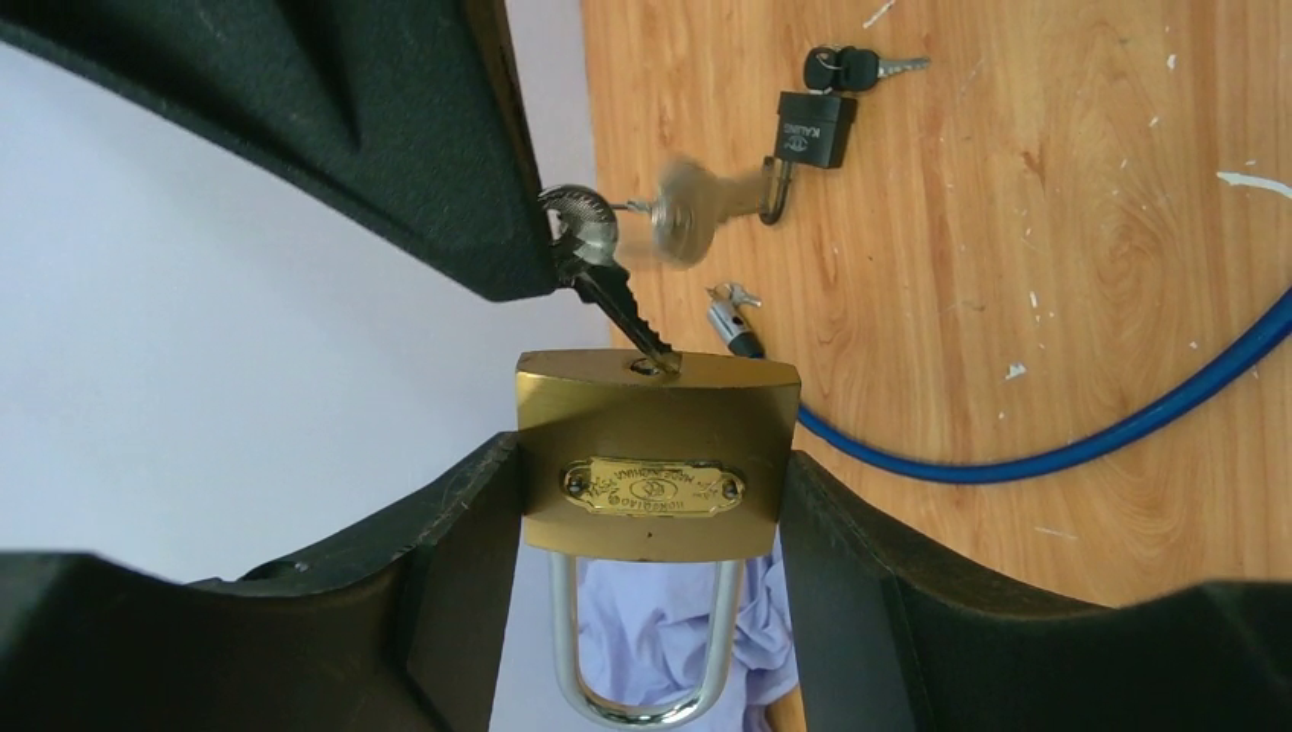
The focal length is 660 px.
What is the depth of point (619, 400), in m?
0.126
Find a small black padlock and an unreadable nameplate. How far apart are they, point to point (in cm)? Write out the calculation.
Small black padlock: pixel (818, 115), depth ≈ 46.1 cm
Unreadable nameplate: pixel (611, 487), depth ≈ 13.2 cm
Difference across the image ≈ 23.8 cm
Depth difference = 46.1 - 13.2 = 32.9 cm
Straight-line distance = sqrt(difference across the image^2 + depth difference^2) = sqrt(23.8^2 + 32.9^2) = 40.6 cm
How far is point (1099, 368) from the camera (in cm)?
34.4
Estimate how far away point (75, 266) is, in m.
0.525
